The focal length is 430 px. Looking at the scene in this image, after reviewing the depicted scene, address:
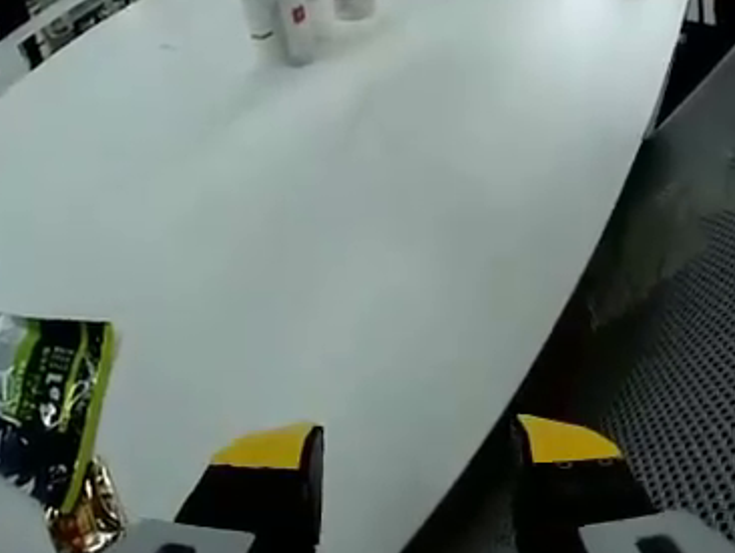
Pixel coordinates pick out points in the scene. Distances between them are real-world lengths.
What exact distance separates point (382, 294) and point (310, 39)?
28.3cm

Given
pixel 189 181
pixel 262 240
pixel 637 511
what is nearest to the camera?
pixel 637 511

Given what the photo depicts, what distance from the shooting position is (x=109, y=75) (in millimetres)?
477

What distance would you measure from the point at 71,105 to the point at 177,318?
0.46 m

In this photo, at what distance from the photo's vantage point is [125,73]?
465 millimetres

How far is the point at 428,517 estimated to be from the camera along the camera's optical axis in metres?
0.14

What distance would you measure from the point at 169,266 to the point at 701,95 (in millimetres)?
363

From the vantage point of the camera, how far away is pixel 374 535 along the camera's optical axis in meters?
0.14

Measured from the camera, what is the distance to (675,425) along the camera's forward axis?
119mm

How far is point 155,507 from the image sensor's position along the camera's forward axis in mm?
155

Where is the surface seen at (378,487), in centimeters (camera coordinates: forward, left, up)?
(15.3, -0.3, -8.3)

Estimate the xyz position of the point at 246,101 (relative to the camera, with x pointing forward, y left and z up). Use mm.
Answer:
(340, 110, 150)

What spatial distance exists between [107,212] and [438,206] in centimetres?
24.8

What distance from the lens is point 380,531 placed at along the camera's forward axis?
0.465 ft

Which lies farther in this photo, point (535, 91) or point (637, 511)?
point (535, 91)

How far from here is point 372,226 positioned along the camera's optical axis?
23.1 cm

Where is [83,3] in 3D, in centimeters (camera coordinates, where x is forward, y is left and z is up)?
(163.5, 168.7, 146.3)

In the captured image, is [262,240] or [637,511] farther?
[262,240]

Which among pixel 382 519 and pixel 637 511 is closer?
pixel 637 511

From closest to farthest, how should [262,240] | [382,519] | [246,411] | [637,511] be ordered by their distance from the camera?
[637,511] → [382,519] → [246,411] → [262,240]

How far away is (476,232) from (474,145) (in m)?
0.07

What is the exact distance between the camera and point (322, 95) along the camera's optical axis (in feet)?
1.06

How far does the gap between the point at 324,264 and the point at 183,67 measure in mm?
367
